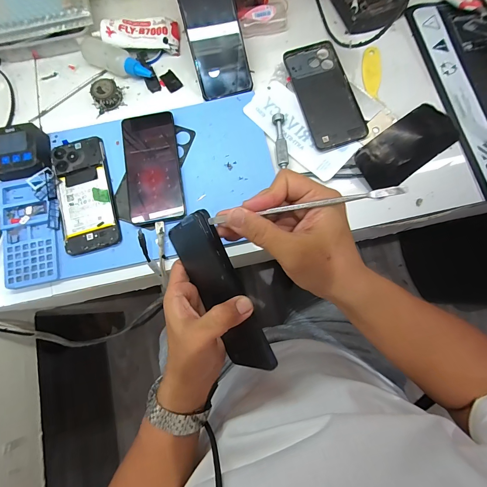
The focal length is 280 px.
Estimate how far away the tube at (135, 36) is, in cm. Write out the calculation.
Endpoints: (99, 27), (180, 37)
Physical size ≈ 12.7 cm
Size in the image = sqrt((180 - 99)^2 + (37 - 27)^2) = 82 px
Depth = focal length * physical size / size in the image = 280 * 12.7 / 82 = 43.4 cm
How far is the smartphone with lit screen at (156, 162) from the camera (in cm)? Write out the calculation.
Endpoints: (145, 115), (159, 221)
Physical size ≈ 15.2 cm
Size in the image = sqrt((159 - 145)^2 + (221 - 115)^2) = 107 px
Depth = focal length * physical size / size in the image = 280 * 15.2 / 107 = 39.8 cm
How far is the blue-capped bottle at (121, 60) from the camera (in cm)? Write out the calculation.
Endpoints: (80, 44), (152, 75)
Physical size ≈ 12.0 cm
Size in the image = sqrt((152 - 80)^2 + (75 - 44)^2) = 78 px
Depth = focal length * physical size / size in the image = 280 * 12.0 / 78 = 43.1 cm
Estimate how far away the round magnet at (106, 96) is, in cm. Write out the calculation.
Endpoints: (99, 78), (113, 110)
Physical size ≈ 5.1 cm
Size in the image = sqrt((113 - 99)^2 + (110 - 78)^2) = 35 px
Depth = focal length * physical size / size in the image = 280 * 5.1 / 35 = 40.8 cm
